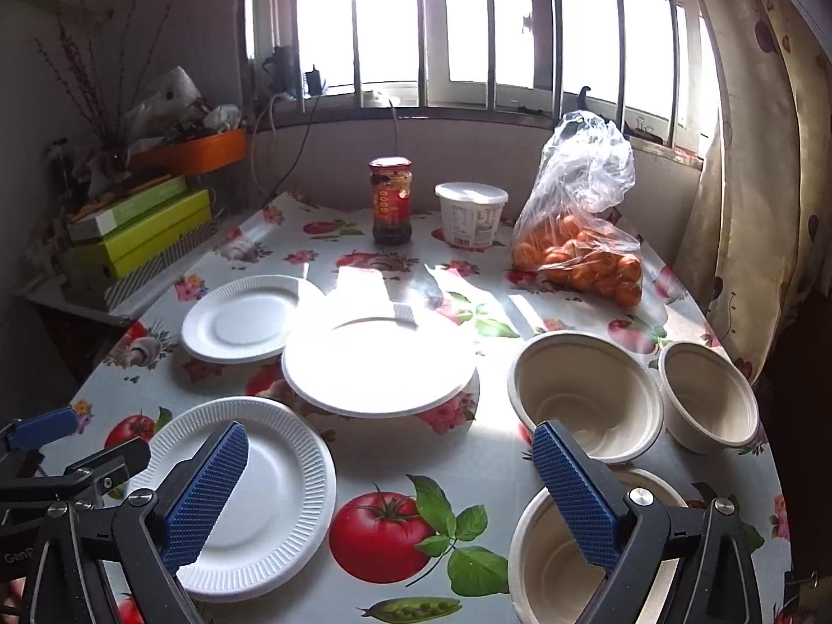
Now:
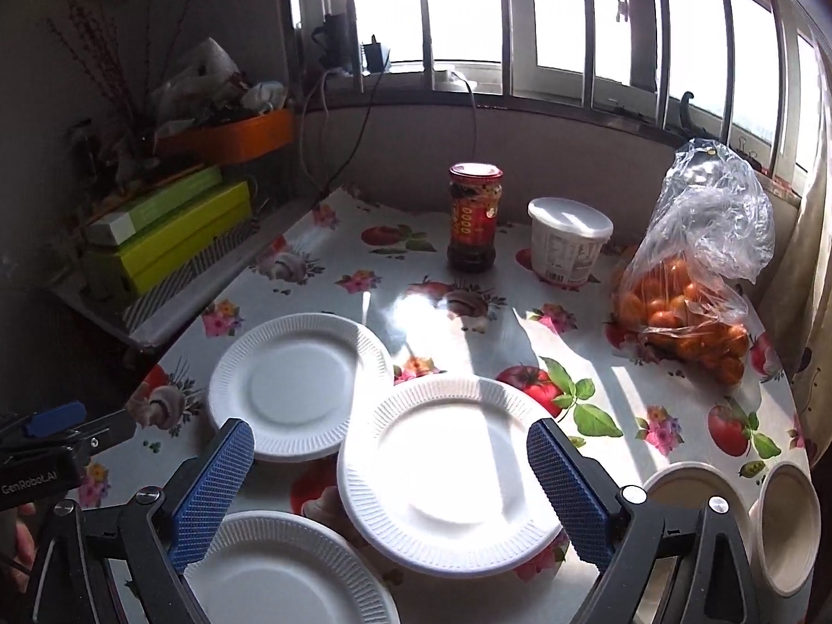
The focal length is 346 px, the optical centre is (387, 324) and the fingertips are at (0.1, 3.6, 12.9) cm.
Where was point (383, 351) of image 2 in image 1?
[318, 294]
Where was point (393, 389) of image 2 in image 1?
[325, 312]
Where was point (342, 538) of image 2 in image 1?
[288, 408]
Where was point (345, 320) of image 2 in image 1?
[288, 277]
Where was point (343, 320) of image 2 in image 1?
[287, 277]
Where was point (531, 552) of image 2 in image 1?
[441, 399]
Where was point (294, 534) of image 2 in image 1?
[248, 410]
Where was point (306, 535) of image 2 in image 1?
[258, 409]
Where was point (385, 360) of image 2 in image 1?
[320, 299]
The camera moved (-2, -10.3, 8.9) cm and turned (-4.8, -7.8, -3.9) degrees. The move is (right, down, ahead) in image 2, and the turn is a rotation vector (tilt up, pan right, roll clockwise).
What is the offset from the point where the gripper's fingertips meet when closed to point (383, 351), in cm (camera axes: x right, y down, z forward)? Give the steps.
Match in image 1: (318, 294)
Lens distortion: small
Without the rotation = (318, 294) rotated by (4.8, 7.8, 3.9) degrees = (369, 262)
Disparity in y = 262 - 351 = -89 px
Pixels from centre = 262 - 324 = -62 px
Depth = (focal length * move down - pixels from centre * move ahead) / disparity = (346 * (-10.3) - (-62) * 8.9) / (-89) = (-3563.8 - (-551.8)) / (-89) = -3012 / (-89) = 33.8 cm
Right of the camera = (x - centre x) * depth / focal length = (383 - 387) * 33.8 / 346 = -0.4 cm
Down from the camera = (y - centre y) * depth / focal length = (351 - 324) * 33.8 / 346 = 2.6 cm
Offset = (right, down, depth) - fingertips = (-0.4, 2.6, 33.8) - (0.1, 3.6, 12.9) = (-0.5, -1.0, 20.9) cm
If I closed now, would that point be between the fingertips? no
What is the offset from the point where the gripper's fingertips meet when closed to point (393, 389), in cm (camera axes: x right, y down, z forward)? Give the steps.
Match in image 1: (325, 312)
Lens distortion: small
Without the rotation = (325, 312) rotated by (4.8, 7.8, 3.9) degrees = (374, 281)
Disparity in y = 281 - 389 = -108 px
Pixels from centre = 281 - 324 = -43 px
Depth = (focal length * move down - pixels from centre * move ahead) / disparity = (346 * (-10.3) - (-43) * 8.9) / (-108) = (-3563.8 - (-382.7)) / (-108) = -3181.1 / (-108) = 29.5 cm
Right of the camera ~ 0.5 cm
Down from the camera ~ 5.7 cm
Offset = (right, down, depth) - fingertips = (0.5, 5.7, 29.5) - (0.1, 3.6, 12.9) = (0.4, 2.1, 16.6) cm
If I closed now, would that point be between the fingertips? no
